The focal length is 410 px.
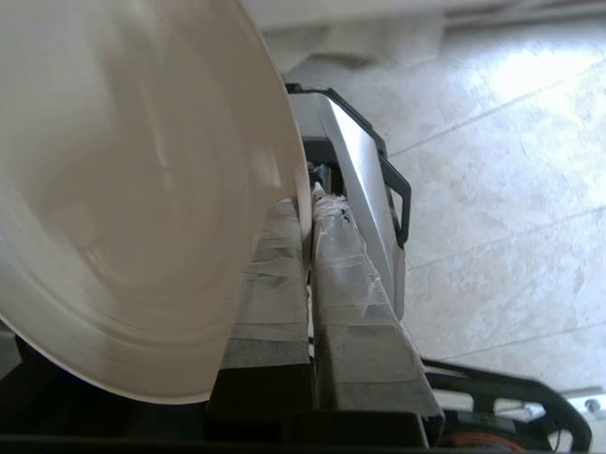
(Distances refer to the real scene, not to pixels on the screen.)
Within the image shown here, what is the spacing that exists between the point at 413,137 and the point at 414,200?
18.2 centimetres

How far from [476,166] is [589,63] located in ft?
1.058

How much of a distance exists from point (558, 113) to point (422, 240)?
0.466 meters

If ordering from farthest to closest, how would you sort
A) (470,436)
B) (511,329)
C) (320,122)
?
1. (511,329)
2. (320,122)
3. (470,436)

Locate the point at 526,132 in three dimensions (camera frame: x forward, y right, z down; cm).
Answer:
(106.4, 56.4, -24.1)

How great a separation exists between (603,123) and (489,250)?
412mm

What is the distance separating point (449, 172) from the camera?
3.745ft

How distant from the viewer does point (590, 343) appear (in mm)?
1274

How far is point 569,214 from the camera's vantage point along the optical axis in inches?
44.26

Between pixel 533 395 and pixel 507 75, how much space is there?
908 mm

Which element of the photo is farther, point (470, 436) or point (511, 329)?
point (511, 329)

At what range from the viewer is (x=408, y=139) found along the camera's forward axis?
3.702ft

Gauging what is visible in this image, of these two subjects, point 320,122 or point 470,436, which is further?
point 320,122

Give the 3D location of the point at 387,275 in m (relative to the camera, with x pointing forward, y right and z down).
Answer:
(0.982, 0.198, 0.116)

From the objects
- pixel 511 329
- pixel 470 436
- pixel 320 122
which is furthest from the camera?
pixel 511 329

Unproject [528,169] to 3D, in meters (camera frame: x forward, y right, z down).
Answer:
(1.099, 0.587, -0.150)

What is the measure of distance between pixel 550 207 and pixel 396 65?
561 millimetres

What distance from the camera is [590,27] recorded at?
0.940 metres

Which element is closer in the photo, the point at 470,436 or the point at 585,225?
the point at 470,436

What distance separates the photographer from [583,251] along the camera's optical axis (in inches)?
45.58

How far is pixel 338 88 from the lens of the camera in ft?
3.631

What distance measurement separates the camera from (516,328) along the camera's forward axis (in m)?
1.303

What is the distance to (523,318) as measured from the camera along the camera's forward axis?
128.2cm
